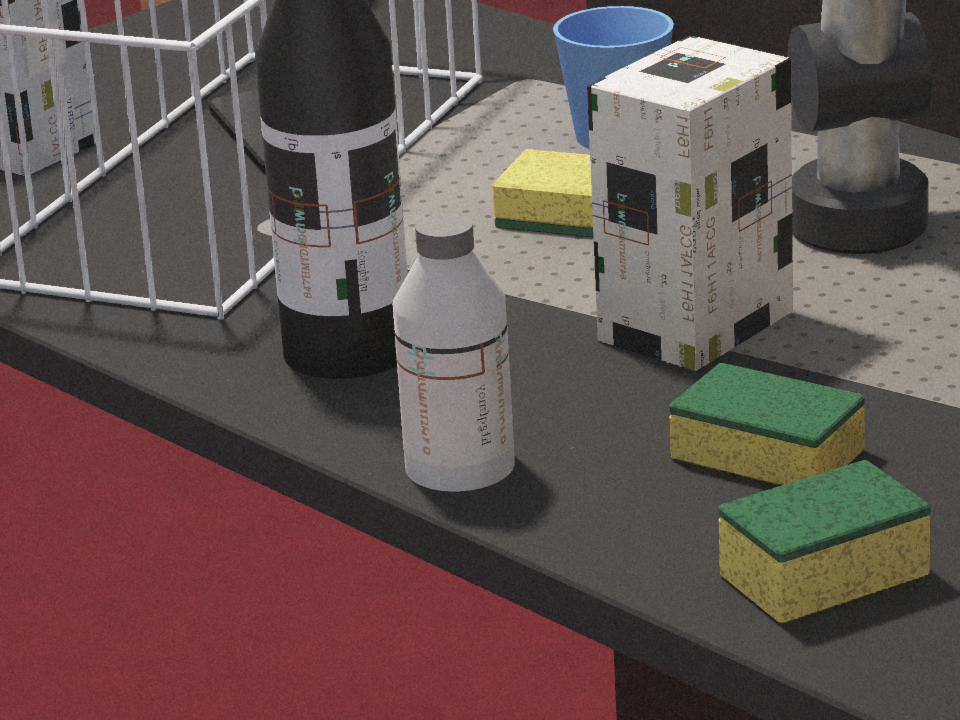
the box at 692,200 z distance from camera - 5.3 feet
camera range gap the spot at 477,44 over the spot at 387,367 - 1.3 feet
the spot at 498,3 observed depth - 16.6 feet
